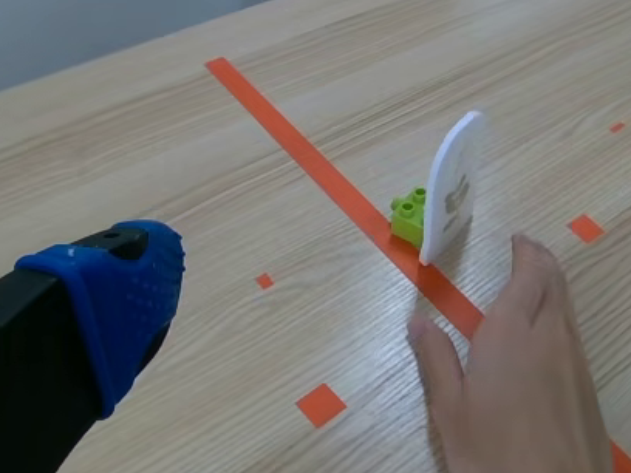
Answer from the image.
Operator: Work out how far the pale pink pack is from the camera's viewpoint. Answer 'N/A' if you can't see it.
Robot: N/A
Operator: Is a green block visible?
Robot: Yes.
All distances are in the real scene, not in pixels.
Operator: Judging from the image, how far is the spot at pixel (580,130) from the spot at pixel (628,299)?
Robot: 0.161 meters.
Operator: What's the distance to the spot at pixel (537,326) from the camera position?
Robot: 0.303 meters.
